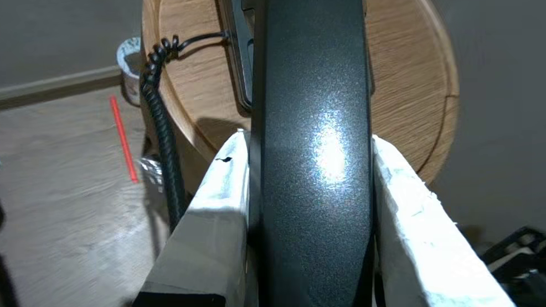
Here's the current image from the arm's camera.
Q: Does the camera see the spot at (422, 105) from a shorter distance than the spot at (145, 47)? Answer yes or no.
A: No.
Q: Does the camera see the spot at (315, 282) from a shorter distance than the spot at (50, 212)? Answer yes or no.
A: Yes.
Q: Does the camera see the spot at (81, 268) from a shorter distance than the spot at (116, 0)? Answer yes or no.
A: No.
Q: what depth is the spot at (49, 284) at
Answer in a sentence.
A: The estimated depth of the spot at (49, 284) from the camera is 834 mm.
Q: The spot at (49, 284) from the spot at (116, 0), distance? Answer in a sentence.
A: In the real scene, the spot at (49, 284) and the spot at (116, 0) are separated by 656 mm, point to point.
